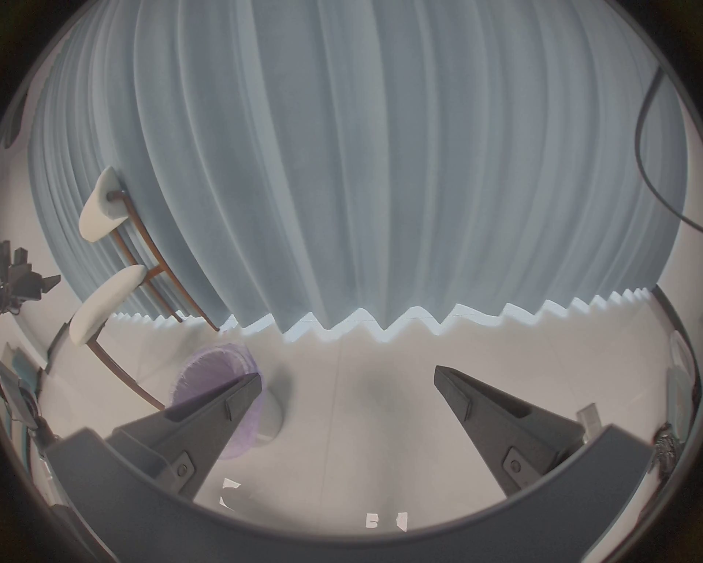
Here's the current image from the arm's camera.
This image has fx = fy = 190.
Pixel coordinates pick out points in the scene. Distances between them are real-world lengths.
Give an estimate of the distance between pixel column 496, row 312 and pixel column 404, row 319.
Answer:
35 cm.
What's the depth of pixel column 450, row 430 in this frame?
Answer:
37 cm.
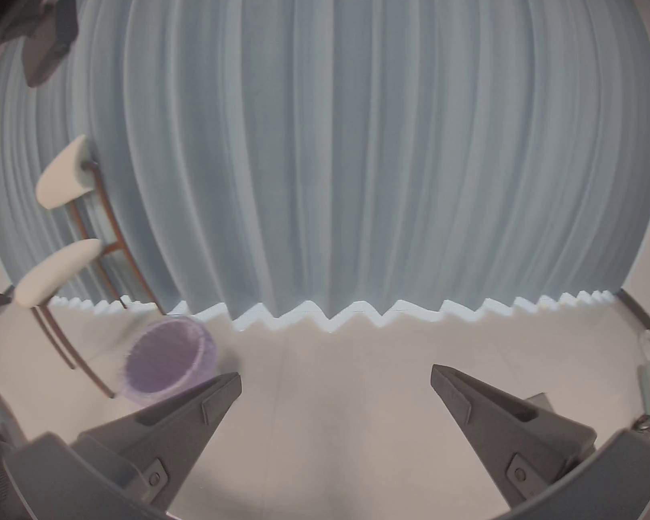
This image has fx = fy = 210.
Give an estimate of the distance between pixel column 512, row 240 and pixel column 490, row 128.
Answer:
40 cm.
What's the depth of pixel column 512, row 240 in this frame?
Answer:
57 cm.
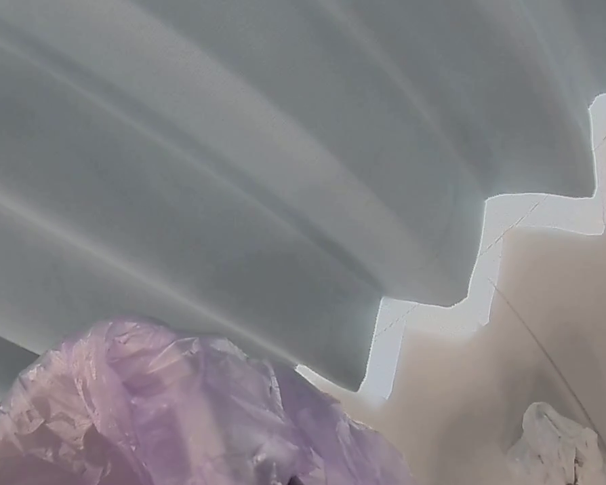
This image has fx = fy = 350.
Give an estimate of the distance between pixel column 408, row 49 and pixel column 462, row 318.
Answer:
32 cm.
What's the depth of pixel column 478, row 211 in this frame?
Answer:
44 cm.
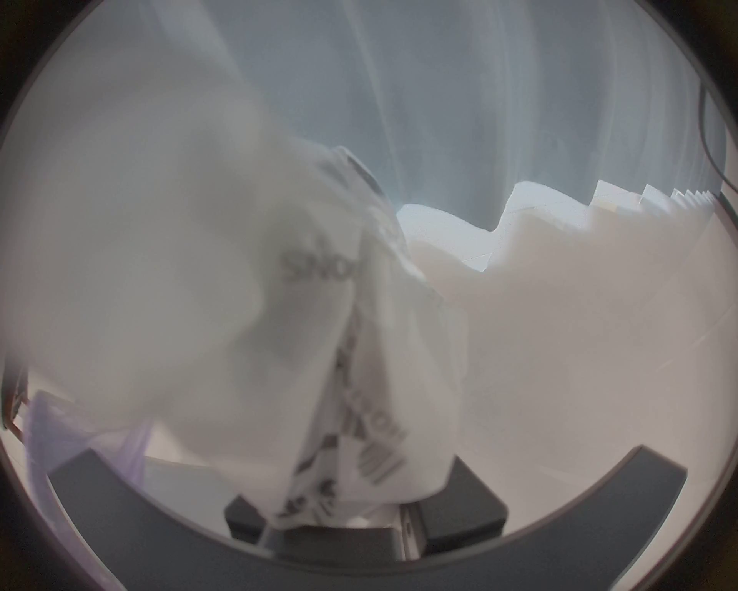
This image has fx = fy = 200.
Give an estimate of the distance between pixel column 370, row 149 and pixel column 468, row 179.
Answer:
12 cm.
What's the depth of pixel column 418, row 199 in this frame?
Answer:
27 cm.
